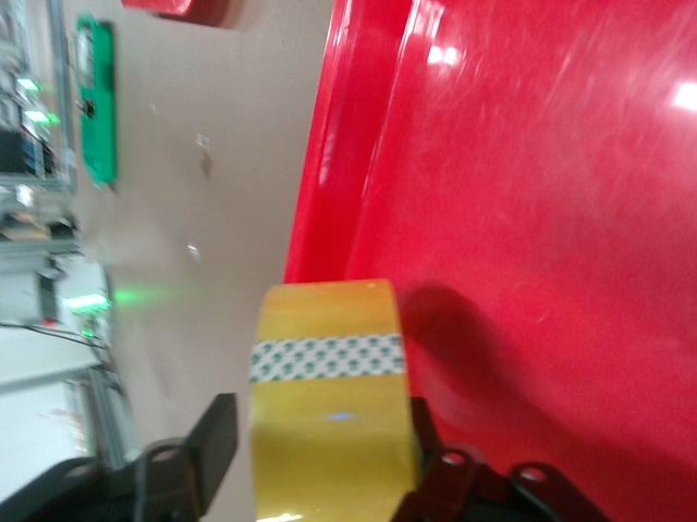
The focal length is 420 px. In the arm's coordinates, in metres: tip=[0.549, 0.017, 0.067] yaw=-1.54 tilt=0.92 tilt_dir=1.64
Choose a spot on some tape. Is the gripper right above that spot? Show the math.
Tape: pixel (328, 371)
Where the gripper would land: (442, 370)
Gap right in the picture ~ 0.025 m, ignoring height (the point only appears left of the landing spot because of the viewpoint)
Gap up in the picture ~ 0.029 m
Picture right, in the arm's axes = (cos(yaw), sin(yaw)) = (cos(-1.54), sin(-1.54)) = (0.031, -1.000)
Picture up, in the arm's axes = (-sin(yaw), cos(yaw)) = (1.000, 0.031)
Move = gap right * picture right + gap up * picture up = 0.025 * (0.031, -1.000) + 0.029 * (1.000, 0.031) = (0.030, -0.024) m
New position = tip + move = (0.549, 0.017) + (0.030, -0.024) = (0.579, -0.007) m
Length of the move = sqrt(0.030**2 + (-0.024)**2) = 0.038 m
Lined up (within 0.02 m)? 0.038 >= 0.02, so no
